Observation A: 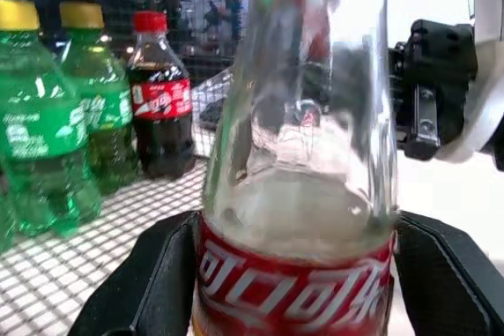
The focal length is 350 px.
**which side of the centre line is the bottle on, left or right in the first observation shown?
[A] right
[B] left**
[B]

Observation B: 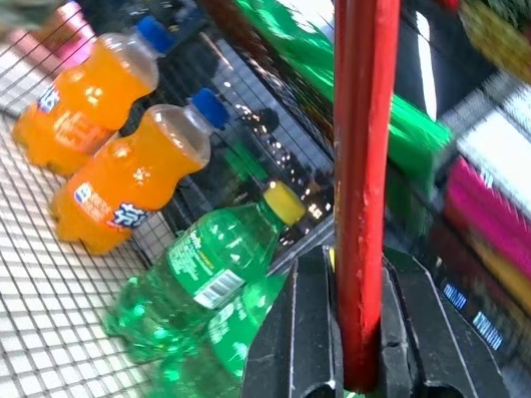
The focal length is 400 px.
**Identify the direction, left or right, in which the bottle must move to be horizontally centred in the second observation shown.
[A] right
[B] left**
[A]

